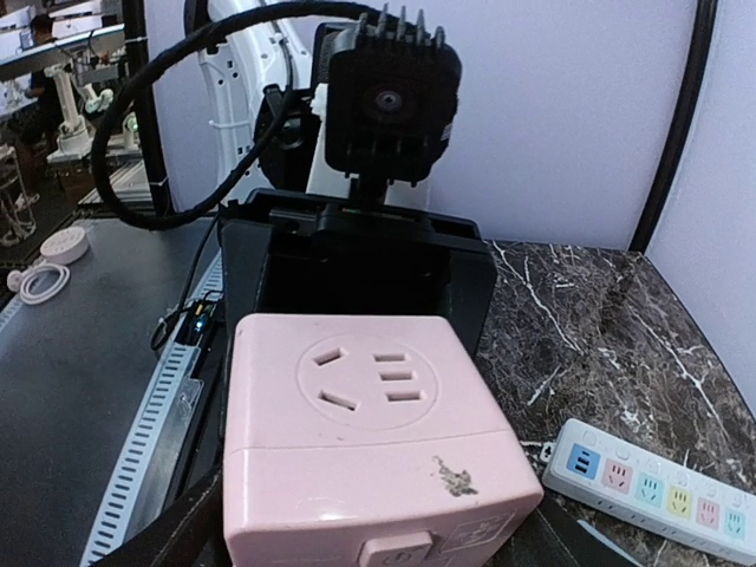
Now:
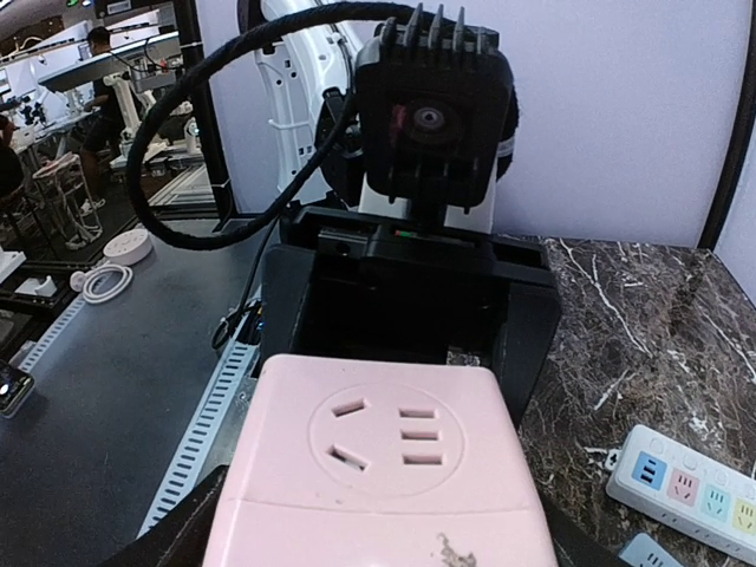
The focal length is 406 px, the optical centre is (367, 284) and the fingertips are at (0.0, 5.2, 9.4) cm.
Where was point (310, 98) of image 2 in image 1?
[250, 95]
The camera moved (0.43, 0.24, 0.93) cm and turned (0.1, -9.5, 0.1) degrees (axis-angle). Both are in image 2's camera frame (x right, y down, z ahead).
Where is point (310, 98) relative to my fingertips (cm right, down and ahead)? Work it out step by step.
In image 1: (250, 95)
Lens distortion: too large to triangulate
Depth ≈ 27.5 cm
Right of the camera ≈ -4.2 cm
Down from the camera ≈ -13.7 cm
Offset = (right, down, depth) - fingertips = (-4.2, -13.7, 27.5) - (0.0, 5.2, 9.4) = (-4.2, -18.9, 18.1) cm
Between the fingers? no
